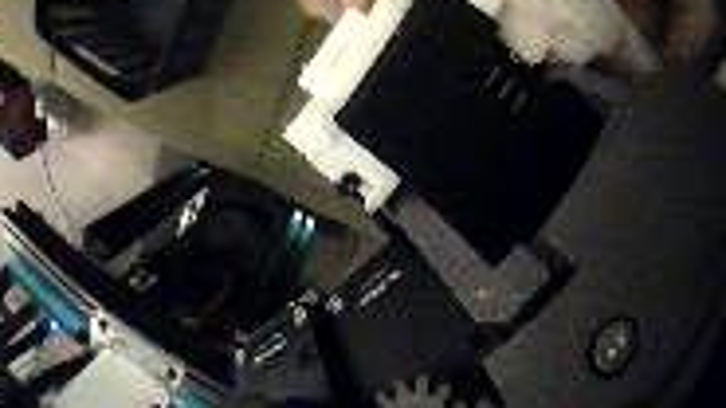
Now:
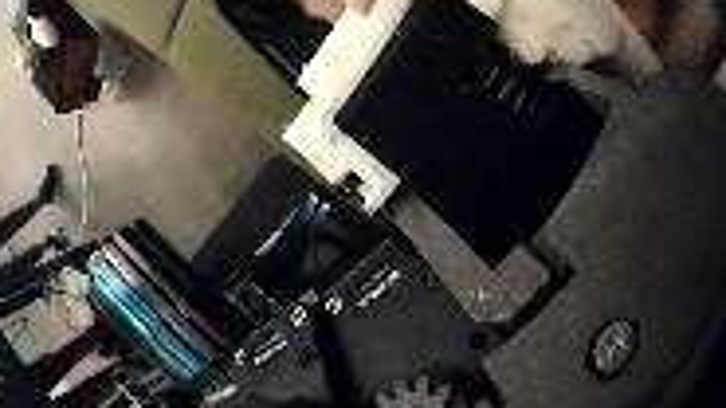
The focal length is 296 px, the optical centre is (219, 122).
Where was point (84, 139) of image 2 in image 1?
[52, 180]
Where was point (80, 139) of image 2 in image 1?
[49, 180]
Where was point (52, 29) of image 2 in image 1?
out of view
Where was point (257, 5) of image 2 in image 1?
[84, 21]
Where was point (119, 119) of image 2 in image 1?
[75, 154]
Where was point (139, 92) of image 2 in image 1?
[83, 124]
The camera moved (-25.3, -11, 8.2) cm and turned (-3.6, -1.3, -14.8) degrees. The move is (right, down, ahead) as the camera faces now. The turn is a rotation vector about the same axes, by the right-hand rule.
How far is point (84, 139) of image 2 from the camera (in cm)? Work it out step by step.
Same point in image 1: (52, 180)
Lens distortion: too large to triangulate
Depth by eye ≈ 161.9 cm
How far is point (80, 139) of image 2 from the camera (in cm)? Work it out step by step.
Same point in image 1: (49, 180)
Lens distortion: too large to triangulate
Depth by eye ≈ 163.4 cm
